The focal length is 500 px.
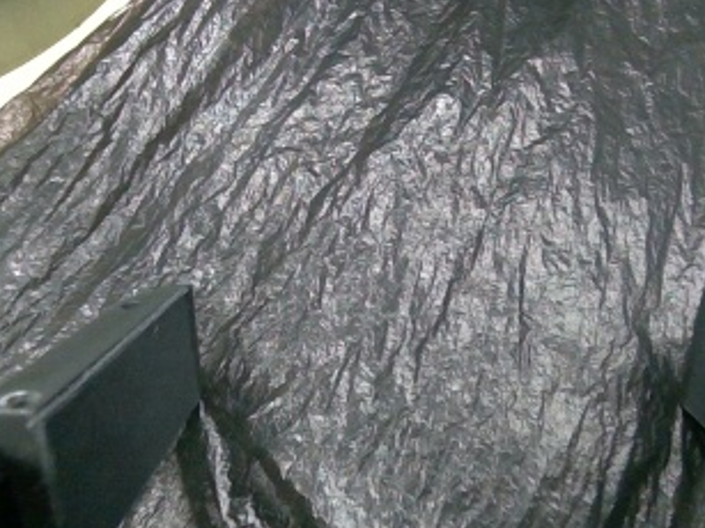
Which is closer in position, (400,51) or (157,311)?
(157,311)

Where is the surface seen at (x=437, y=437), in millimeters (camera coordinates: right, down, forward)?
(16, 33, 94)

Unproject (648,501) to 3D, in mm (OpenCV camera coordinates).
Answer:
(54, 43, 86)

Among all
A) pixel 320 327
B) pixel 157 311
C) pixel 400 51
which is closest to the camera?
pixel 157 311

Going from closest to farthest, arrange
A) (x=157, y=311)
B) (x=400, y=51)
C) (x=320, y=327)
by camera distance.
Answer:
(x=157, y=311) → (x=320, y=327) → (x=400, y=51)

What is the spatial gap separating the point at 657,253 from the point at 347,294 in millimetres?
69

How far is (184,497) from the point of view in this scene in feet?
0.273

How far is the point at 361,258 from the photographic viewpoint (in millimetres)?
111

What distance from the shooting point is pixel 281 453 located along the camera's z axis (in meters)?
0.095

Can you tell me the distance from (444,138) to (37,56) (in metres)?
0.116

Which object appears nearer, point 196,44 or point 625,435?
point 625,435

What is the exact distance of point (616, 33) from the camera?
13.6 centimetres

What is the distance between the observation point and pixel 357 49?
141 mm

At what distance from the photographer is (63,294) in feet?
0.354

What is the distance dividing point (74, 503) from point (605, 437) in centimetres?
8.5

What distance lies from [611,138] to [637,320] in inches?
1.89

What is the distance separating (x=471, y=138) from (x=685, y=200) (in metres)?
0.052

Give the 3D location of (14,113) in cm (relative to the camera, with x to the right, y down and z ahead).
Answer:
(-8.7, -3.9, 13.6)

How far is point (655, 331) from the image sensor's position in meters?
0.098

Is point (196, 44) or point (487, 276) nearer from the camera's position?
point (487, 276)

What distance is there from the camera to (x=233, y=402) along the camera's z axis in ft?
0.297

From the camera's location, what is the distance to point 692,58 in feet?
0.426

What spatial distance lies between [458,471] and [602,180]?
7.5 cm
